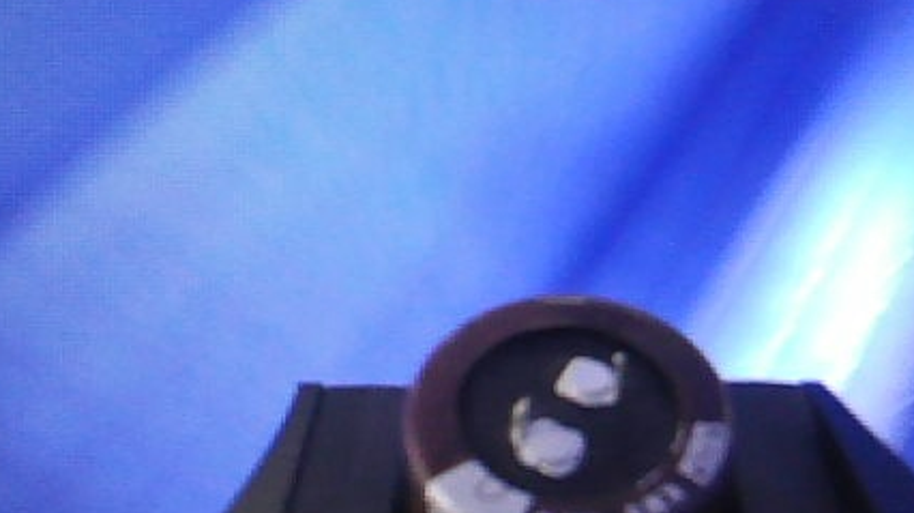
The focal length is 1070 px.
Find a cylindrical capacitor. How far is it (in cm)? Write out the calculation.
Position in the image: (567, 432)
Endpoints: (415, 510), (715, 510)
Size in the image = 715 - 415 = 300 px
True size: about 2.4 cm
Distance from the camera = focal length * true size / size in the image = 1070 * 2.4 / 300 = 8.6 cm
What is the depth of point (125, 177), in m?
0.340
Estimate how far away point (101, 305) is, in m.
0.321
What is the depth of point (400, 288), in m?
0.340
